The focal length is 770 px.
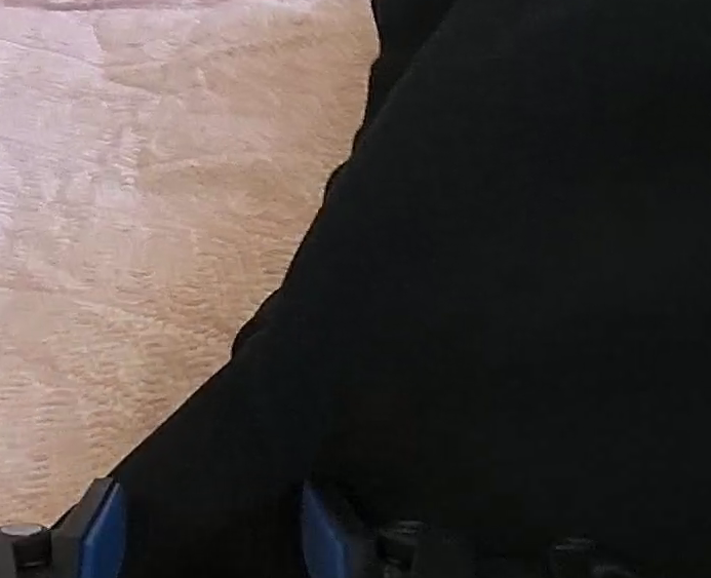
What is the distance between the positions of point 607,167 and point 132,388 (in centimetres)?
15.5

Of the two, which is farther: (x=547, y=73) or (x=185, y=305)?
(x=185, y=305)

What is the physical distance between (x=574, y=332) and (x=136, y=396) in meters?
0.140

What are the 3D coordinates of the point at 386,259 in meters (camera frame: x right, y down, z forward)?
(0.007, -0.006, 0.165)

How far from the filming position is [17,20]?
403mm

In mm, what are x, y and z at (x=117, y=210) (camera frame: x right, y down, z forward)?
(-90, -30, 282)

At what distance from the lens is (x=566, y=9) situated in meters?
0.172

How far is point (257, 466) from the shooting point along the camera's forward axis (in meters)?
0.152

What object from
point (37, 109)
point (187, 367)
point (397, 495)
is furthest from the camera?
point (37, 109)

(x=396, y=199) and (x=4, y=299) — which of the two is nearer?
(x=396, y=199)

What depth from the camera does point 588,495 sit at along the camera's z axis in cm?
13.5

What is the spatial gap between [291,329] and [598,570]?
93 mm

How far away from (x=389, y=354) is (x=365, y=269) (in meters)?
0.020

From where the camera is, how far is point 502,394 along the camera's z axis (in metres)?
0.149

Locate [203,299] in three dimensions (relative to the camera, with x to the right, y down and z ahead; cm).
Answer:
(-4.9, 0.3, 24.6)

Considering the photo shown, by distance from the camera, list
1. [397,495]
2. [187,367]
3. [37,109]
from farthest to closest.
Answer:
[37,109] → [187,367] → [397,495]

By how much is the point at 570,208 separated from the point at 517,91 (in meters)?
0.032

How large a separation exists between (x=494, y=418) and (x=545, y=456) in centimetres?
1.3

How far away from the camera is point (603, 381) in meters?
0.141

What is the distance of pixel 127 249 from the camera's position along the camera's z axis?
0.880 feet

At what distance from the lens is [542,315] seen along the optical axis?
148mm

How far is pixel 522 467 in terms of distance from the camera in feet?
0.473

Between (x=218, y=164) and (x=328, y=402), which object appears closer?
(x=328, y=402)
